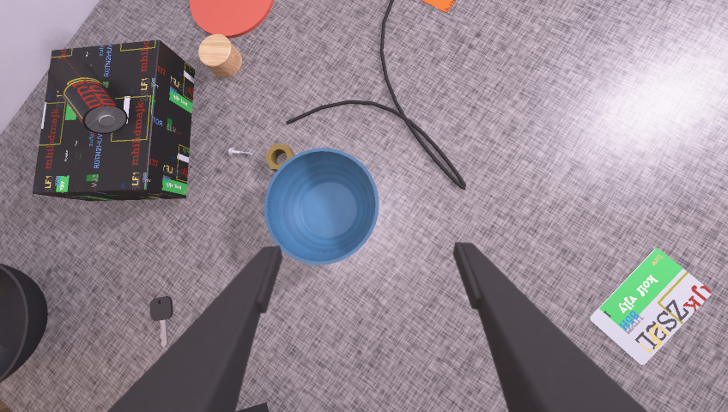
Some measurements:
| forward gap from the fingertips along the approach axis to the nut at column 276, row 154 | 20 centimetres. |
| forward gap from the fingertips along the approach axis to the battery at column 87, row 96 | 18 centimetres. |
| forward gap from the fingertips along the approach axis to the card at column 650, row 305 | 7 centimetres. |
| forward gap from the fingertips along the approach axis to the bowl at column 321, row 206 | 16 centimetres. |
| forward gap from the fingertips along the approach axis to the cylinder at column 220, row 56 | 26 centimetres. |
| forward gap from the fingertips along the approach axis to the bolt at column 233, row 151 | 21 centimetres. |
